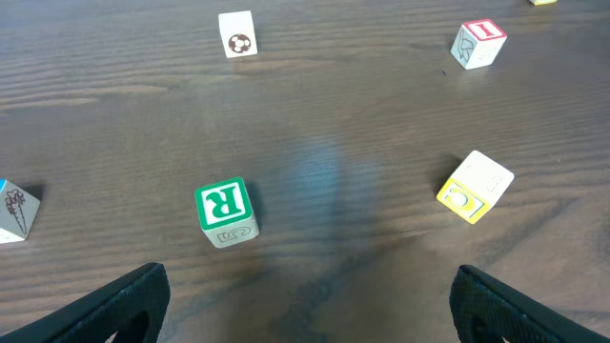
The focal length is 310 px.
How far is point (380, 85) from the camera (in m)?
0.28
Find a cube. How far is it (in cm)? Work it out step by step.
Pixel: (481, 36)
Opposite edges: (458, 33), (496, 55)
Size in pixels = √((496 - 458)² + (55 - 33)²) = 44 px
True size ≈ 4.0 cm
Depth = focal length · true size / size in pixels = 310 · 4.0 / 44 = 28.2 cm
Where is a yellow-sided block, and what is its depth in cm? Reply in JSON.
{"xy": [467, 204], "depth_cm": 19.8}
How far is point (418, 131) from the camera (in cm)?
25.2
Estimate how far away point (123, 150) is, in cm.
24.4
